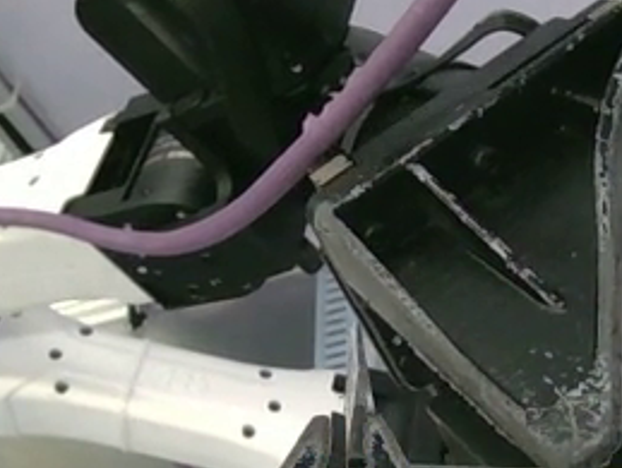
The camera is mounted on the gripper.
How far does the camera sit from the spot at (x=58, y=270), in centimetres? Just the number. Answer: 37
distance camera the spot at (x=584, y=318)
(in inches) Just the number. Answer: 6
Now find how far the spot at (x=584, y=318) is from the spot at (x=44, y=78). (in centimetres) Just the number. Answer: 62
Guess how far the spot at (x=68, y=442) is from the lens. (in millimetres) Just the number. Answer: 774
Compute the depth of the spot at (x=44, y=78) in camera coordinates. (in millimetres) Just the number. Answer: 715
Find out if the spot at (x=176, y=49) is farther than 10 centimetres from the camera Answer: yes
